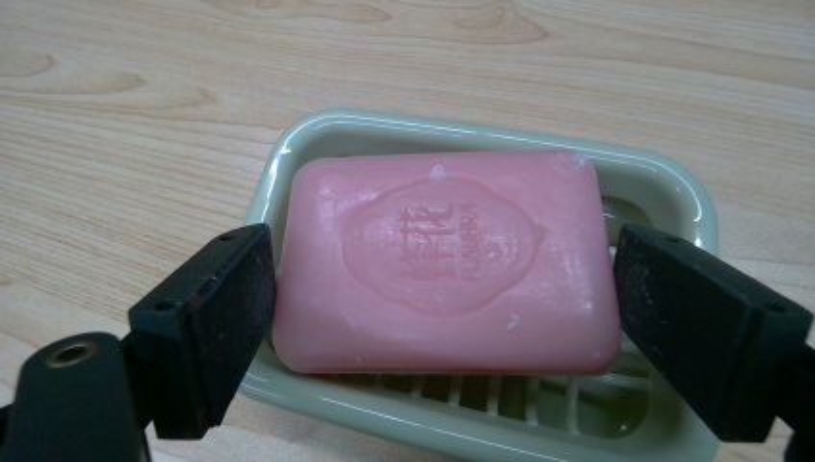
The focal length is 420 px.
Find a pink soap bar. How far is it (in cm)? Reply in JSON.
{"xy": [444, 264], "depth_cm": 9.3}
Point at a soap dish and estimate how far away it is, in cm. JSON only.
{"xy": [616, 416], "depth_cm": 10.2}
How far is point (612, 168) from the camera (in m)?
0.114
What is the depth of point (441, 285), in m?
0.092
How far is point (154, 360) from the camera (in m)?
0.064
